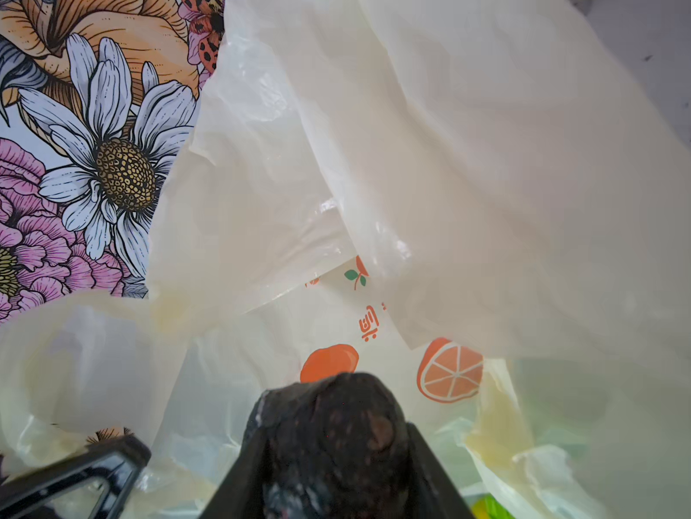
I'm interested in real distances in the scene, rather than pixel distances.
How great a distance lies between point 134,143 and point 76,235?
0.161 metres

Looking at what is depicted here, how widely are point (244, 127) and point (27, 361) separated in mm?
181

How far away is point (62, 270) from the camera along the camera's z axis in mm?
433

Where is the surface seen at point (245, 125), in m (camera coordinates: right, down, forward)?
(-0.076, -0.094, 0.221)

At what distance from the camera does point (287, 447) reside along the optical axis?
2.72 inches

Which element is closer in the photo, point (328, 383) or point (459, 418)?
point (328, 383)

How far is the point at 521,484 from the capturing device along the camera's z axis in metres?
0.114

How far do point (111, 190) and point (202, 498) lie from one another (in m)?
0.471

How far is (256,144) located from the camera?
22.2cm

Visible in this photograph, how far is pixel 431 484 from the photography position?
0.214 ft

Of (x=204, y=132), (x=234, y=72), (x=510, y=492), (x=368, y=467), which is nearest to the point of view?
(x=368, y=467)

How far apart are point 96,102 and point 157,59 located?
10.8 centimetres

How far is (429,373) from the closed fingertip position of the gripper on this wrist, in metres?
0.135

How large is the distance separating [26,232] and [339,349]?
18.49 inches

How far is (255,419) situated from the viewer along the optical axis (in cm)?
8.4

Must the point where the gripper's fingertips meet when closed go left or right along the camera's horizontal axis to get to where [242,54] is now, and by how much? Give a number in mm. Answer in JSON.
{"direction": "left", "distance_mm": 63}

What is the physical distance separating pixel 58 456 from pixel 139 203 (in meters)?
0.463

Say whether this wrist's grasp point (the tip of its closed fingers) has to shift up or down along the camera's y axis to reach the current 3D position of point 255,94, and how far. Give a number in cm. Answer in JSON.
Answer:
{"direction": "up", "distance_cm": 16.2}

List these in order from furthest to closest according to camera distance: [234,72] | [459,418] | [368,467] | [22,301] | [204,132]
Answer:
[22,301], [204,132], [234,72], [459,418], [368,467]

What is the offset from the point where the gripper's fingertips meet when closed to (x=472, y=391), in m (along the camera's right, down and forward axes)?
(0.083, 0.021, 0.087)

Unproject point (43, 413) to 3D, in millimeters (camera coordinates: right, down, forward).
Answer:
(-135, 64, 121)

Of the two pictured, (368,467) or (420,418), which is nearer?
(368,467)

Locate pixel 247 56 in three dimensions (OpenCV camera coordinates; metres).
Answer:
(-0.063, -0.121, 0.189)

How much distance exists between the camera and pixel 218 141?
235mm

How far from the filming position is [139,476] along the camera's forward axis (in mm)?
122

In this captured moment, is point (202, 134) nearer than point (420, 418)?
No

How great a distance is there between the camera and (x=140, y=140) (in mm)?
459
